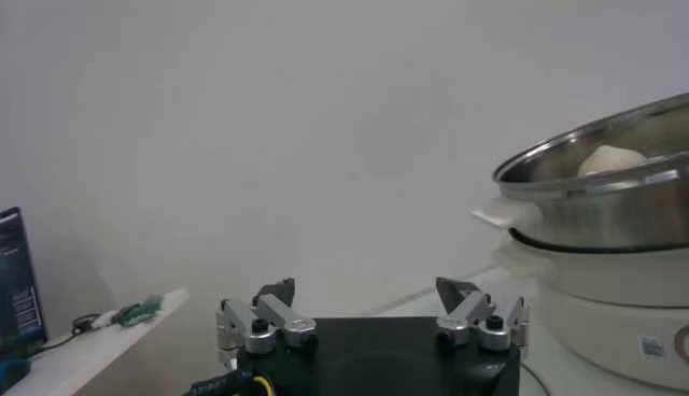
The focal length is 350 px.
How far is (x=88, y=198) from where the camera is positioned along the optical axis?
697 millimetres

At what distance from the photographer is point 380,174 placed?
677 mm

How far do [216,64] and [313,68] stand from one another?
182 mm

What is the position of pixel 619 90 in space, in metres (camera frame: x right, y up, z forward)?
(0.498, 0.202, 0.641)

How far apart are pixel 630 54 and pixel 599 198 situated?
52.1cm

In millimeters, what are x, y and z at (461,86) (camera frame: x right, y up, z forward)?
(210, 212, 653)

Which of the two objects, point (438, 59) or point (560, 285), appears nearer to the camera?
point (560, 285)

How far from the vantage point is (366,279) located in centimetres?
70.7

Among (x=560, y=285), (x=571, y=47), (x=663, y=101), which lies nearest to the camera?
(x=560, y=285)

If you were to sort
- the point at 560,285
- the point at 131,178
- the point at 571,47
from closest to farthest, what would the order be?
the point at 560,285, the point at 571,47, the point at 131,178

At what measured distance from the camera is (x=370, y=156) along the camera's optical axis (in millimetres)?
673

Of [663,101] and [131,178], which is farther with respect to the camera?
[131,178]

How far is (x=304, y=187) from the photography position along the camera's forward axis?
684mm

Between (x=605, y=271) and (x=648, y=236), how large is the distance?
50mm

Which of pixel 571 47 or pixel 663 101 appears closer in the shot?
pixel 663 101

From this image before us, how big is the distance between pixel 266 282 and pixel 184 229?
19.3 cm

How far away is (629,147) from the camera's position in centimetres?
48.4

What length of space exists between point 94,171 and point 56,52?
0.758 feet

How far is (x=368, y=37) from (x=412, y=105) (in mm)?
149

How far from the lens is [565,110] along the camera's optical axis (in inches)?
25.65

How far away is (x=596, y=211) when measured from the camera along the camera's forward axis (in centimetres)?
30.0

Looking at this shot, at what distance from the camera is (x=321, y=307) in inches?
28.22

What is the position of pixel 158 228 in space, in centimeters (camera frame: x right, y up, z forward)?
(-37.7, -5.4, 70.1)
